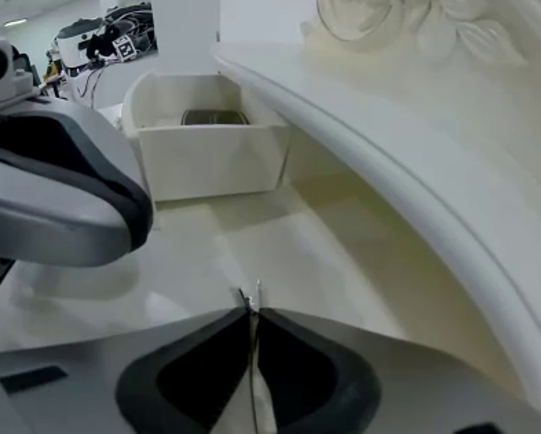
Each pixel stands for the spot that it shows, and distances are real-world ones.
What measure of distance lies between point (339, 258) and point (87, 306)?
6.83 inches

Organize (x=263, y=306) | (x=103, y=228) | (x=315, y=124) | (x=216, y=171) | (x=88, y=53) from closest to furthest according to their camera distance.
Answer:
1. (x=103, y=228)
2. (x=315, y=124)
3. (x=263, y=306)
4. (x=216, y=171)
5. (x=88, y=53)

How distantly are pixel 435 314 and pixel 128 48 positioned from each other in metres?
1.043

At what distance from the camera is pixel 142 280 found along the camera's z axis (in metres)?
0.119

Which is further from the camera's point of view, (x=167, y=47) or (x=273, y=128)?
(x=167, y=47)

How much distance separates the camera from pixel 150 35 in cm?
61.0

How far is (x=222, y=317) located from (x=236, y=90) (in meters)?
0.229

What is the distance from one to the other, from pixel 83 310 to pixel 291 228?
0.512ft

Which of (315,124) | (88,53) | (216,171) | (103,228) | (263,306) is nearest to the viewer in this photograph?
(103,228)

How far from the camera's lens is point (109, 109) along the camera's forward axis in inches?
10.92

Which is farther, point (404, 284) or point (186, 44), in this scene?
point (186, 44)

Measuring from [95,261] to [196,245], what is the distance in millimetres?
84

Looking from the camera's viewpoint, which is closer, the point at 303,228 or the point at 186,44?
the point at 303,228

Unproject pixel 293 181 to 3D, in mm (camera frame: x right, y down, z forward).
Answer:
(21, -31, 179)

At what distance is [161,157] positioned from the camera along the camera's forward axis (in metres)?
0.114

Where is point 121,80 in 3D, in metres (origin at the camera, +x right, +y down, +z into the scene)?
(-0.580, -0.532, 0.606)

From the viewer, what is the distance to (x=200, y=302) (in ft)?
0.376

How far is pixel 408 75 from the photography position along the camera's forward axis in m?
0.130

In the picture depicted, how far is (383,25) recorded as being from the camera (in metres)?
0.125

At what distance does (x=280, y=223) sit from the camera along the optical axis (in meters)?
0.156

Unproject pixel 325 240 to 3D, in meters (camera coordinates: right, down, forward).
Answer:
(0.040, 0.017, 0.150)

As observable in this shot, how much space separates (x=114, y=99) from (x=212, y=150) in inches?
35.37

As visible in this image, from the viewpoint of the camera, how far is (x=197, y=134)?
4.44 inches
